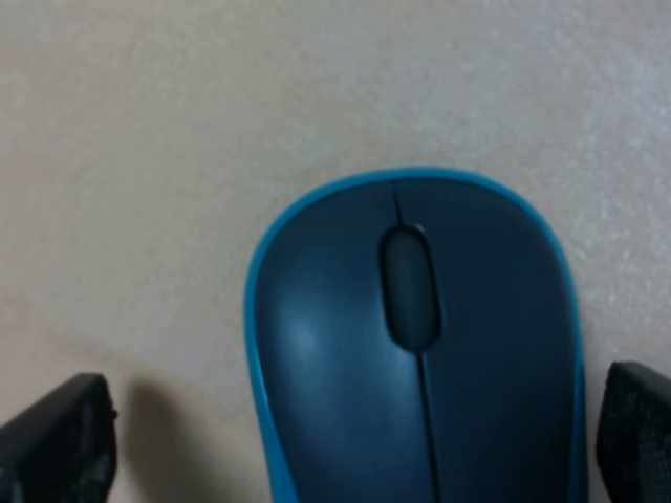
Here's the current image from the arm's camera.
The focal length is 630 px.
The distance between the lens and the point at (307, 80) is 12.0 centimeters.
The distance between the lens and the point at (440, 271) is 10.1 centimeters.
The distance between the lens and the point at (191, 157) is 12.2 centimeters.
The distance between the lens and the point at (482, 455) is 9.8 centimeters.
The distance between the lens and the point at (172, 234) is 12.4 centimeters.
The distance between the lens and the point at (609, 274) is 12.5 centimeters.
